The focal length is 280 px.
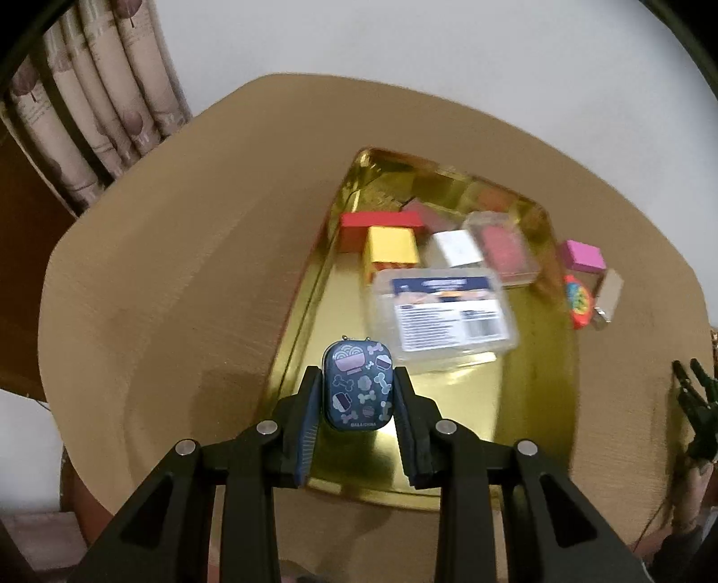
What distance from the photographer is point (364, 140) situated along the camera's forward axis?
11.45 inches

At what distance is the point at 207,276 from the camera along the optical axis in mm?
202

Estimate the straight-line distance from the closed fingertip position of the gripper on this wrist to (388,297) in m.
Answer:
0.05

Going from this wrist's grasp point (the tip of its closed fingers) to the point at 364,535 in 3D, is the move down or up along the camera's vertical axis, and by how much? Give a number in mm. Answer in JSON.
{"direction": "down", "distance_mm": 117}

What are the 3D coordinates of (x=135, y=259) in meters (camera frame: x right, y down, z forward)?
(-0.214, -0.041, 0.200)

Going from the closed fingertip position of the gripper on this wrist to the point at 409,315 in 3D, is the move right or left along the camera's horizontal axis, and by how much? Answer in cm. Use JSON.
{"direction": "right", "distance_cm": 2.9}

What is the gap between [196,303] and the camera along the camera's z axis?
0.19 metres

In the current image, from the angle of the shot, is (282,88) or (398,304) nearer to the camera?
(398,304)

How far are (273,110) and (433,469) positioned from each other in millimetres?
439

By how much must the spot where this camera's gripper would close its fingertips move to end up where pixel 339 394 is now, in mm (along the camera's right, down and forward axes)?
(-8, 3, -22)

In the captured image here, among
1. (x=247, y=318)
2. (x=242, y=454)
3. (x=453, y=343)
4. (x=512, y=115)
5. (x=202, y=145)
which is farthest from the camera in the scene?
(x=512, y=115)

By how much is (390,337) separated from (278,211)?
0.520 feet

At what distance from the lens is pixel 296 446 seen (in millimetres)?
73

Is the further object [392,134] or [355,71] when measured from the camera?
[355,71]

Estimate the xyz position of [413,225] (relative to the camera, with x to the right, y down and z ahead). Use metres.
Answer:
(0.040, -0.056, 0.192)

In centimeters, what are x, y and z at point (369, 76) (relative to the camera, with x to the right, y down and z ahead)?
(2.1, -41.3, 37.9)

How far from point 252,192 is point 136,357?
0.19m

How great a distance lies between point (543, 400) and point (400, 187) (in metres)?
0.21

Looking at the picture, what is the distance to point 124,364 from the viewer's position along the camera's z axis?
16.1cm

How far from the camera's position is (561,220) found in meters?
0.27

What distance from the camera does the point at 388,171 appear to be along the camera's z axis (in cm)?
22.1

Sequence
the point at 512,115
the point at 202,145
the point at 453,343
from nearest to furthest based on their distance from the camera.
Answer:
the point at 453,343 < the point at 202,145 < the point at 512,115

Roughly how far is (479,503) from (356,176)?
0.23 m

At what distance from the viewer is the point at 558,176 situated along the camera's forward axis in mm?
313

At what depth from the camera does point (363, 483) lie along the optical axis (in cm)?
14.6

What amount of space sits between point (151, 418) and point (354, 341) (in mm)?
169
